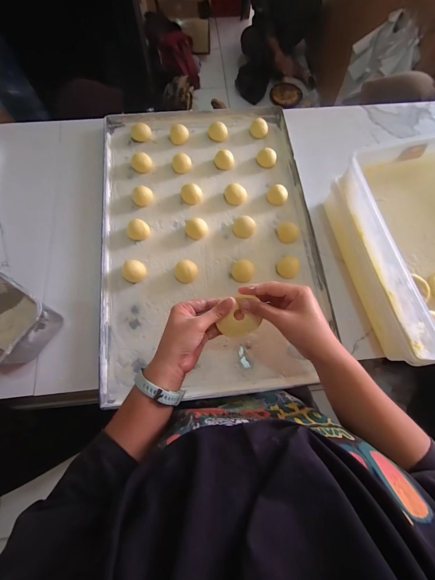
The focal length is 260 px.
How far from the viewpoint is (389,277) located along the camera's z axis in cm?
40.2

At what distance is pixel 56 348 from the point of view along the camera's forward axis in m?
0.44

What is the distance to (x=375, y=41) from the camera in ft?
3.50

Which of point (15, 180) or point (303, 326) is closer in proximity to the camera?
point (303, 326)

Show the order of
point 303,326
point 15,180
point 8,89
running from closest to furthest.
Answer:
1. point 303,326
2. point 15,180
3. point 8,89

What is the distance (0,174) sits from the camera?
536mm

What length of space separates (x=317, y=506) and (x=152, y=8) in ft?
7.58

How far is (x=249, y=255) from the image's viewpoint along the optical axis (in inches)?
19.93

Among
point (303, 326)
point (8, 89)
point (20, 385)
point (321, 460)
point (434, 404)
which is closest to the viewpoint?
point (321, 460)

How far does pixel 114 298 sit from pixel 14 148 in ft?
1.37

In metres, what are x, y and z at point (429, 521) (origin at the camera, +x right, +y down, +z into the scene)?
(0.153, 0.167, 0.185)

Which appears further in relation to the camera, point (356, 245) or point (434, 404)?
point (434, 404)

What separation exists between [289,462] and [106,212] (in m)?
0.51

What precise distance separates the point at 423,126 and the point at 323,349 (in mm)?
667

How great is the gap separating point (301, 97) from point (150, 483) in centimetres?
215.3

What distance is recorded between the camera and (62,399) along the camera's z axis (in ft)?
2.23

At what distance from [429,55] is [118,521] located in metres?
1.51

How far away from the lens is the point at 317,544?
16.0 cm

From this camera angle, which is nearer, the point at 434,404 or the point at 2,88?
the point at 434,404

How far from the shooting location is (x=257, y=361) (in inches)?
17.70

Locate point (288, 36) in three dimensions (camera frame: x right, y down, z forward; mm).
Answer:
(468, -1671, 1690)

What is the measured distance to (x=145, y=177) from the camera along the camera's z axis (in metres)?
0.55

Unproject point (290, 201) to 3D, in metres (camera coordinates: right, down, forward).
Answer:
(0.156, -0.188, 0.547)
